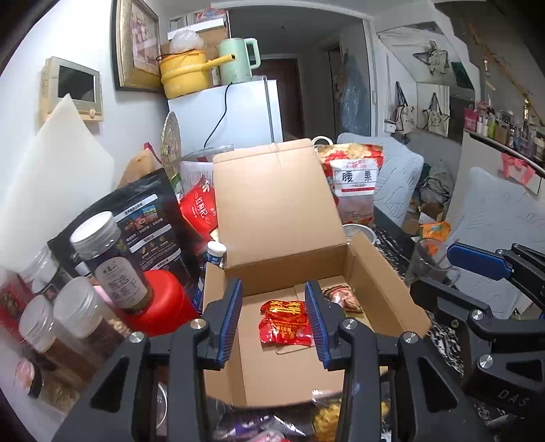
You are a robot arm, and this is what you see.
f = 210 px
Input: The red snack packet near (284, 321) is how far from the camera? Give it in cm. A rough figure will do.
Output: 32 cm.
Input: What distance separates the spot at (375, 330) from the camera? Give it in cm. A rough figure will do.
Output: 30 cm.
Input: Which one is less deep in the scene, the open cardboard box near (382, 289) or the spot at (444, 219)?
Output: The open cardboard box near (382, 289).
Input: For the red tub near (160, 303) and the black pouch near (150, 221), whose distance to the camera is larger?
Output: The black pouch.
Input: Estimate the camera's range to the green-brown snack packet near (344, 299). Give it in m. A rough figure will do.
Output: 0.31 m.
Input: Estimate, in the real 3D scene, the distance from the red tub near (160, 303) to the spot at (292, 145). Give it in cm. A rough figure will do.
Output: 40 cm.
